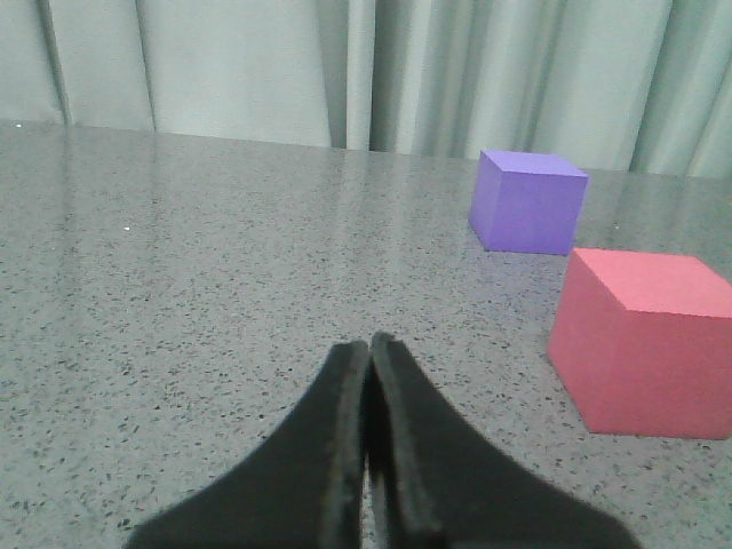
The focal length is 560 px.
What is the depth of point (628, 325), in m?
0.21
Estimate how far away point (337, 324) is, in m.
0.29
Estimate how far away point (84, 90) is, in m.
0.60
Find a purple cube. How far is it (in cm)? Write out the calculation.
Location: (530, 193)
Opposite edges: (473, 198), (580, 206)
Span in pixels = sqrt((580 - 473)**2 + (206 - 198)**2) = 107 px
Physical span ~ 8.0 cm
Depth = focal length * physical span / span in pixels = 560 * 8.0 / 107 = 41.9 cm
